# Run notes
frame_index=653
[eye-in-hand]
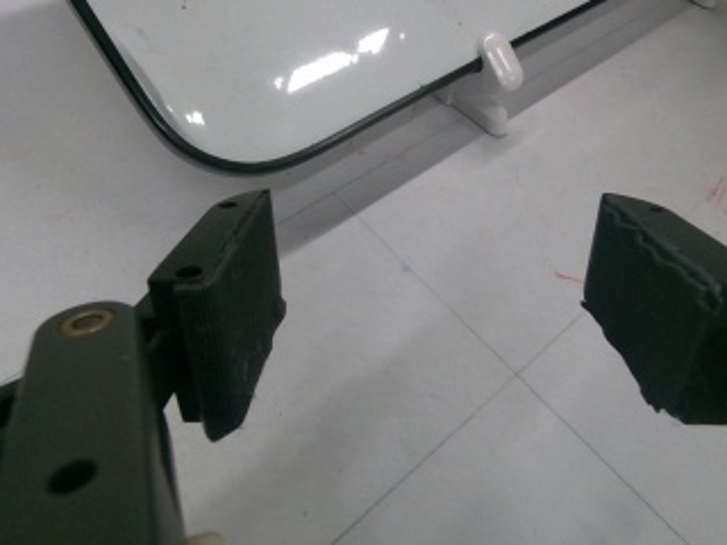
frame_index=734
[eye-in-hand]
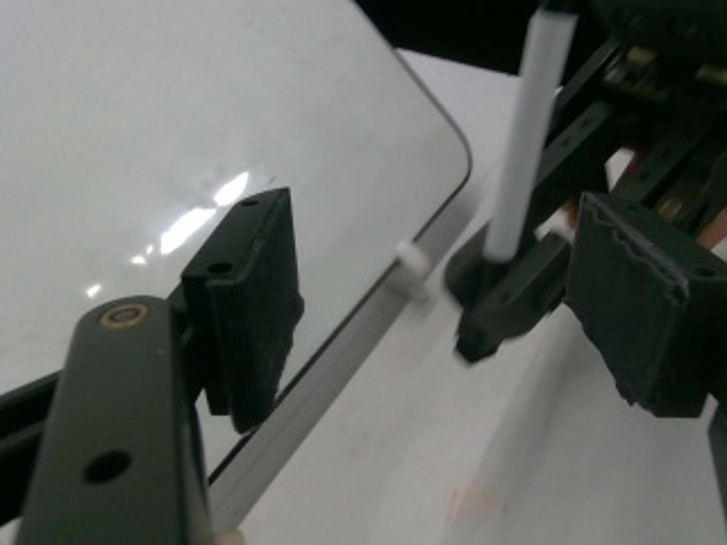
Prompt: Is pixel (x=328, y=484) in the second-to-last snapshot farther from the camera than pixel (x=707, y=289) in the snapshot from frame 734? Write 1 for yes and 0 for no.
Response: 1

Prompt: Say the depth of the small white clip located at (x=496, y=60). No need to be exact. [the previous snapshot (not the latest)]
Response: 18 cm.

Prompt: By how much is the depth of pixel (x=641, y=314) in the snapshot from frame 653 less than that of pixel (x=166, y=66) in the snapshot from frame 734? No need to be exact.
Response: 15 cm.

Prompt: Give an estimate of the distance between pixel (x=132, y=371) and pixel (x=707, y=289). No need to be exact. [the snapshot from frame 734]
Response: 8 cm.

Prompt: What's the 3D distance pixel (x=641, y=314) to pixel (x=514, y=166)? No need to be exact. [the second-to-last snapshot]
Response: 12 cm.

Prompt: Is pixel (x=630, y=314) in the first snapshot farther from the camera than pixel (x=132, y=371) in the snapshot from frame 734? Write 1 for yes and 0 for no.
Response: 1

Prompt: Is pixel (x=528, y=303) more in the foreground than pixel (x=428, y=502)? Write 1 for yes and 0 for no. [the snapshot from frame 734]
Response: 1

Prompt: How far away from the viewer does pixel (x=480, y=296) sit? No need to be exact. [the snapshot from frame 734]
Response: 16 cm.

